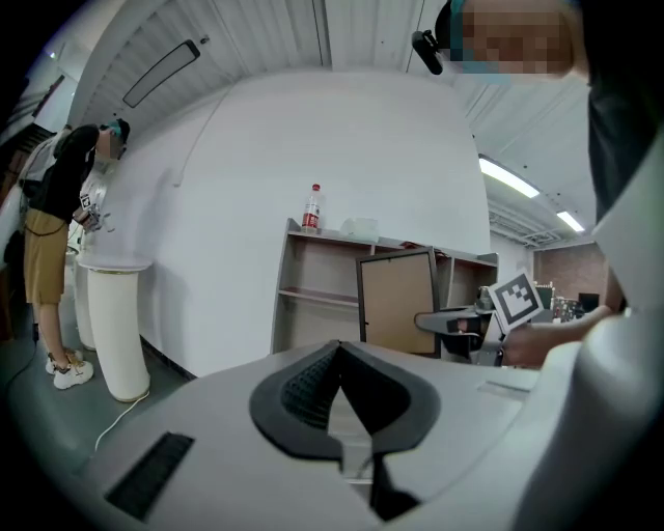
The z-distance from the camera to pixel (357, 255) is 64.6 cm.
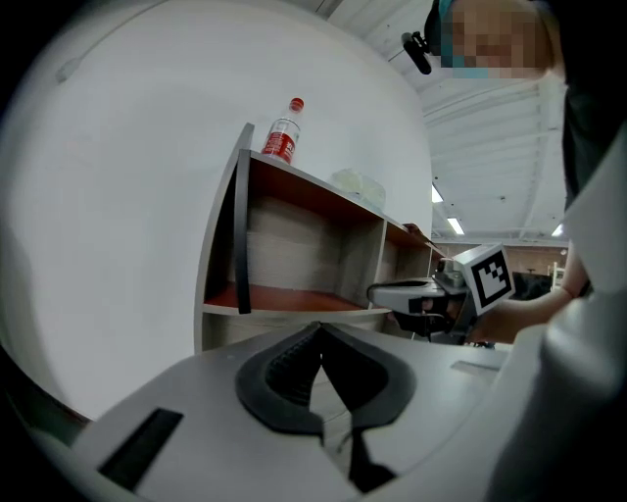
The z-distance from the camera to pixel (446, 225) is 333.7 cm.
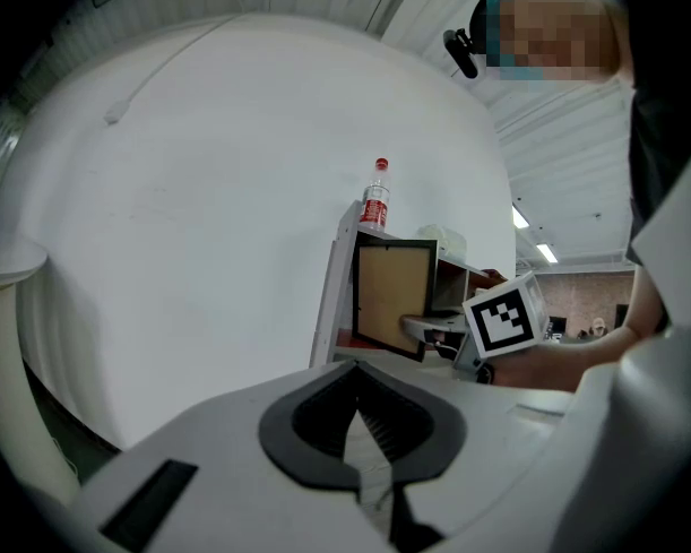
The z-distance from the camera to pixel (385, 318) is 29.5 cm.
